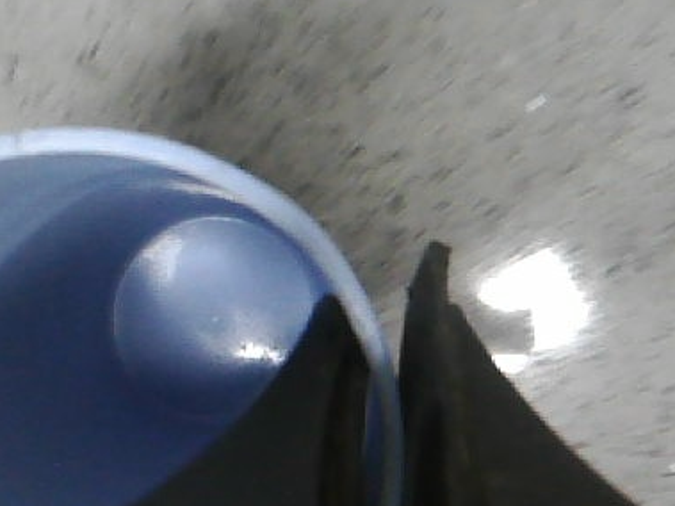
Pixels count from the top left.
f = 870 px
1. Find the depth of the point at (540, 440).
0.082 metres
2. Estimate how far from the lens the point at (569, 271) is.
0.229 metres
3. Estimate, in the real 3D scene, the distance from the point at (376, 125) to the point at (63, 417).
0.109 metres
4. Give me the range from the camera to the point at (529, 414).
0.087 metres
